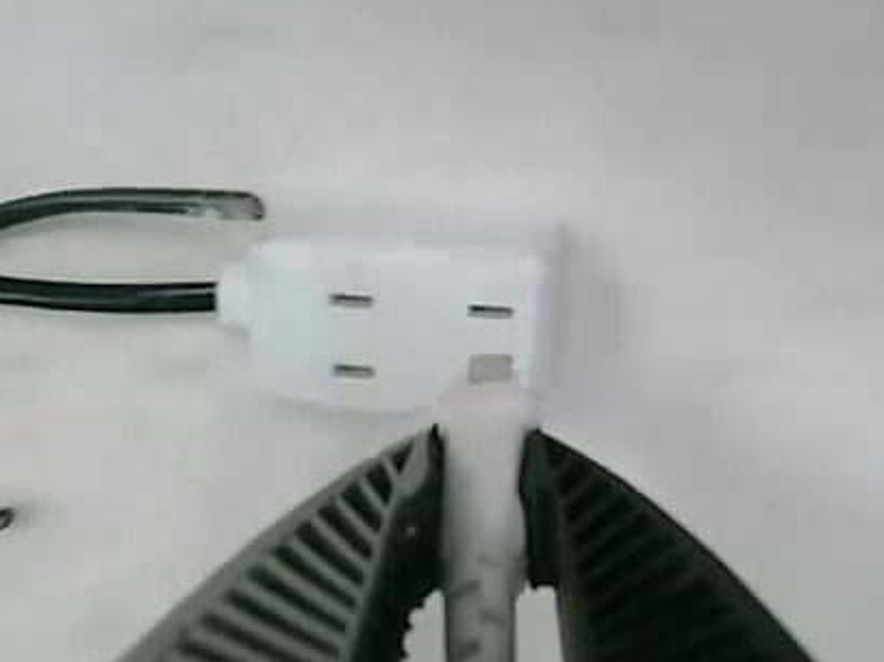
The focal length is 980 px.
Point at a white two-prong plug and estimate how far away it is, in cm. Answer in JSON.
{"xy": [478, 511], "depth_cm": 12.2}
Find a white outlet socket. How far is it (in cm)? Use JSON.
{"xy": [396, 322], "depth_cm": 16.3}
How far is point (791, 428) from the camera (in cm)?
18.2
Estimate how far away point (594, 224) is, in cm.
17.0
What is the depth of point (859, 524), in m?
0.19
